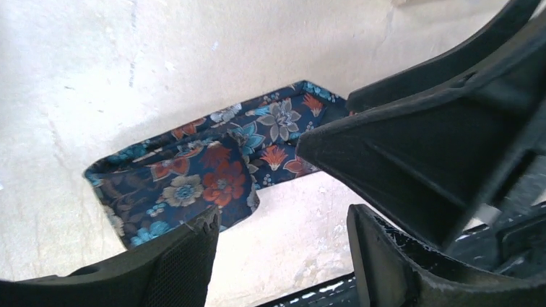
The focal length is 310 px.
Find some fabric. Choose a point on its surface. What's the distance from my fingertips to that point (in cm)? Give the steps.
Where the fingertips would meet: pixel (289, 211), depth ~ 14.8 cm
Fabric: pixel (202, 166), depth ~ 20.4 cm
Forward = object depth - fingertip depth = 20.4 - 14.8 = 5.6 cm
Right of the fingertips ~ -6.0 cm
Down from the fingertips ~ -2.0 cm
Straight-line distance = sqrt(forward**2 + right**2 + down**2) = sqrt(5.6**2 + (-6.0)**2 + (-2.0)**2) = 8.4 cm
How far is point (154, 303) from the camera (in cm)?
8.2
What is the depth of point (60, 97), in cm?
22.1
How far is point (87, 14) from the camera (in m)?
0.214
